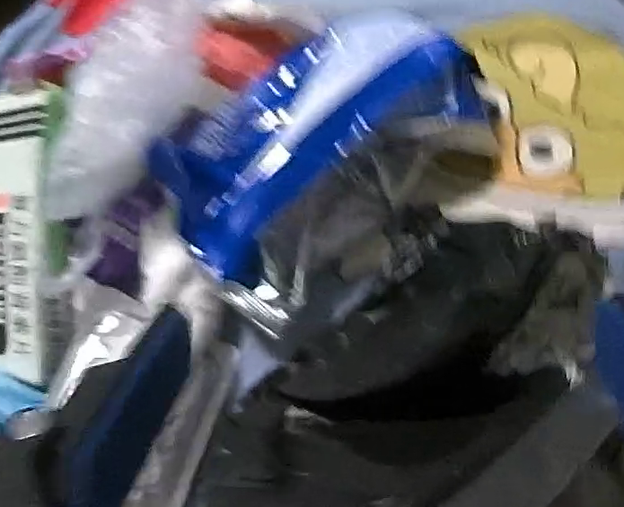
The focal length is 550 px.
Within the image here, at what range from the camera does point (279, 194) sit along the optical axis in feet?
0.67

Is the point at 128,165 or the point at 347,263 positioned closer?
the point at 128,165

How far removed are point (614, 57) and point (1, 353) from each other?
331mm

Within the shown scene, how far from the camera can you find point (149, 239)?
0.746ft

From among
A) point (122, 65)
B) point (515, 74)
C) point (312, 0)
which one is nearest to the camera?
point (122, 65)

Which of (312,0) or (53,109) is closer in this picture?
(53,109)

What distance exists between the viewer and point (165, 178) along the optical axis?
21.6cm

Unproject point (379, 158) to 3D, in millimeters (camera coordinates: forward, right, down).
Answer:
(219, 27, -38)

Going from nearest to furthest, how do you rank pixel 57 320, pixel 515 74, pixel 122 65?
pixel 122 65
pixel 57 320
pixel 515 74

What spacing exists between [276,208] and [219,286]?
0.142 ft

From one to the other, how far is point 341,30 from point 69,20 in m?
0.21

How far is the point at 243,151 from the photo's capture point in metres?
0.22

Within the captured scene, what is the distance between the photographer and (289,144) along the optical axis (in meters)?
0.21

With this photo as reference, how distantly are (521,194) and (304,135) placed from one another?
0.10 meters

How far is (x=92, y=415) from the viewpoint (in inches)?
3.31

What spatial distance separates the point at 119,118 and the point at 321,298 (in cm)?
10.9

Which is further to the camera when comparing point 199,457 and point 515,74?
point 515,74

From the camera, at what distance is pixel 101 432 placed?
0.08 meters

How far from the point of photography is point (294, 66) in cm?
23.1

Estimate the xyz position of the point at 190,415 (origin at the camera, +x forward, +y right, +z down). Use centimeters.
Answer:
(22.0, -5.1, 6.8)

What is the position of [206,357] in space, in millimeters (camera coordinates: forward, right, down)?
(230, -45, 45)

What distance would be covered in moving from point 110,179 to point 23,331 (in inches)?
3.21

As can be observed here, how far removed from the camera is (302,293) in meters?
0.24
